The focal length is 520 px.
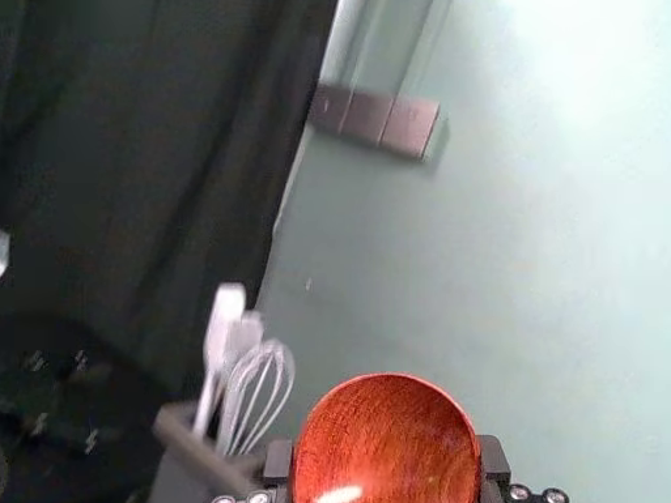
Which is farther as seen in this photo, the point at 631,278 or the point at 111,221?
the point at 111,221

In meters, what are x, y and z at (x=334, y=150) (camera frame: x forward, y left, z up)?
(0.980, 0.002, 0.189)

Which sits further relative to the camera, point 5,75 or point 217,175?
point 217,175

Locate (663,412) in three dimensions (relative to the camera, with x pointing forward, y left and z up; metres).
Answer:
(0.682, -0.450, -0.221)

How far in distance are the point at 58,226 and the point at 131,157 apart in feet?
0.517

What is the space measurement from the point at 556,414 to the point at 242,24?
0.805m

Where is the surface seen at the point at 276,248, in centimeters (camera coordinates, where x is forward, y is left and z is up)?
(104.0, 11.7, 0.5)

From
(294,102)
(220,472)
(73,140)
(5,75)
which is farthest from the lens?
(294,102)

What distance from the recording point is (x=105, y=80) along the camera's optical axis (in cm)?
78.8

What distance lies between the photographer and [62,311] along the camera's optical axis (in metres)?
0.864

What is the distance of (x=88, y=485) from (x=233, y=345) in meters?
0.265

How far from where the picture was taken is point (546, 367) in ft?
2.505

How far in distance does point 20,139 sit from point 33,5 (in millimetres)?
180

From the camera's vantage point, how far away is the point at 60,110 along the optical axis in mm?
766

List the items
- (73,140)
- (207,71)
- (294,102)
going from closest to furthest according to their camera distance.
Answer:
(73,140), (207,71), (294,102)

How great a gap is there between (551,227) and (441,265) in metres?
0.183

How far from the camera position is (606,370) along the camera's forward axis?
2.367 ft

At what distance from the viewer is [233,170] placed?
0.964 m

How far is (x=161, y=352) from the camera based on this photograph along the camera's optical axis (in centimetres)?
100.7

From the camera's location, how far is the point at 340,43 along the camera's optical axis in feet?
3.249

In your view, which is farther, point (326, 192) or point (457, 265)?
point (326, 192)

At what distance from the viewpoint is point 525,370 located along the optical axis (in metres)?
0.779

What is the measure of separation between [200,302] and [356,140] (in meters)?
0.437
